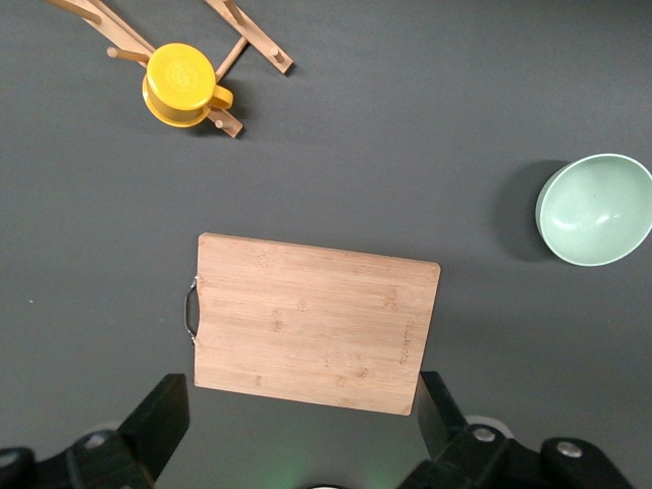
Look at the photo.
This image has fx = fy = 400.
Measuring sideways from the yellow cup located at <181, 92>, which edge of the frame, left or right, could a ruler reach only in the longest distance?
Right

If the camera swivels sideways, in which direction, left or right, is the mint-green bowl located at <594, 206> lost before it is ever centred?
Left

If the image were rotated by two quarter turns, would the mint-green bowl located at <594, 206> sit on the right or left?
Left

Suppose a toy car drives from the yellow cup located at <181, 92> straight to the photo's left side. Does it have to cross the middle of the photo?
No

